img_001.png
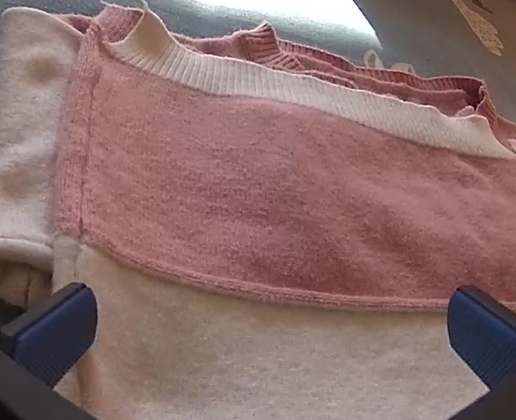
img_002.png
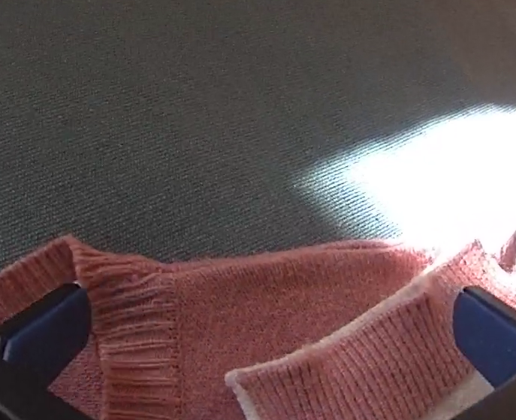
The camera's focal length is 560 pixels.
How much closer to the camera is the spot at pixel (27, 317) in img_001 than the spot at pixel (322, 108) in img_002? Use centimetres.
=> 12.8 centimeters
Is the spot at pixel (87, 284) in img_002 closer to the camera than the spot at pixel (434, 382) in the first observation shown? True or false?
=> True
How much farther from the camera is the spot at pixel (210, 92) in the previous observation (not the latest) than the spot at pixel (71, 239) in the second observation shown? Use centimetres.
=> 11.7 centimeters
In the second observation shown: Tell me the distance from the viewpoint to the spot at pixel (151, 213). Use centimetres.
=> ~18.9 centimeters
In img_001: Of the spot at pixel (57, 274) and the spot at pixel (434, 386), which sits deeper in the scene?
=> The spot at pixel (434, 386)
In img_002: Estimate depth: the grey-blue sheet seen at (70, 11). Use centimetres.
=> ~21.1 centimeters
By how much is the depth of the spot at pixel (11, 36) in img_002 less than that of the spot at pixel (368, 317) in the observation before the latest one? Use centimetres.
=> 3.9 centimeters
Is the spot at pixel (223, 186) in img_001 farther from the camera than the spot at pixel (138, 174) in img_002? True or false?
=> True
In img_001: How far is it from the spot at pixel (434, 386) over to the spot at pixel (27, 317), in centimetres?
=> ~17.7 centimeters
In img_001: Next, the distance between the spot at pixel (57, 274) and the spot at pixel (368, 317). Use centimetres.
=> ~13.2 centimeters
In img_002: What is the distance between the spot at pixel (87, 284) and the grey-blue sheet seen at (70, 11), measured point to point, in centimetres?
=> ~11.7 centimeters
